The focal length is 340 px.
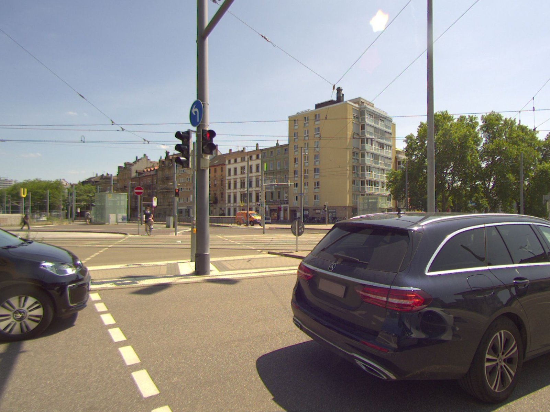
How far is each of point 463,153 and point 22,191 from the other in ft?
207

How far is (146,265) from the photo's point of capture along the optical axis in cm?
912

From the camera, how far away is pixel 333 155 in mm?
66243

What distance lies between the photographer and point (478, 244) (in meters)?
2.83

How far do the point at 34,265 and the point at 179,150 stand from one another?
4.07 metres

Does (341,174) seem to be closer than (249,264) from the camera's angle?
No

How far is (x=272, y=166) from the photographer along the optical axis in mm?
78819

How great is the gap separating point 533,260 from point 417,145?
64059mm

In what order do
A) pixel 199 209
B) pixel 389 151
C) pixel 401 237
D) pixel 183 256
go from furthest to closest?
pixel 389 151 > pixel 183 256 > pixel 199 209 > pixel 401 237

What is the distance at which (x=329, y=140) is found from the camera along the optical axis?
67.1 metres

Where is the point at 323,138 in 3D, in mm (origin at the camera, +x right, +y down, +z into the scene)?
(9832, -13057, 68072)

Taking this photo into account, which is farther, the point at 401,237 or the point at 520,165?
the point at 520,165

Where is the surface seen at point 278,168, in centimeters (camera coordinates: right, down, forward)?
(94, -819, 7744)

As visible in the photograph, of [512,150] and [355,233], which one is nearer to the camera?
[355,233]

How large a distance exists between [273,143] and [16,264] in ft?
249

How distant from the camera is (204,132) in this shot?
7549 millimetres

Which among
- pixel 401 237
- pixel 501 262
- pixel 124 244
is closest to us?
pixel 401 237

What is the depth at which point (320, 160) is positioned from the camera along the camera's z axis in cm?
6863

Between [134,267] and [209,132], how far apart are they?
402 centimetres

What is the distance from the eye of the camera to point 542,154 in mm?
59913

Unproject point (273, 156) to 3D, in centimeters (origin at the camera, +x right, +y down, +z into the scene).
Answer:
(-39, -1102, 7881)

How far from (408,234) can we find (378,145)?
7295 cm

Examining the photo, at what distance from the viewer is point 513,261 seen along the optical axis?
293cm
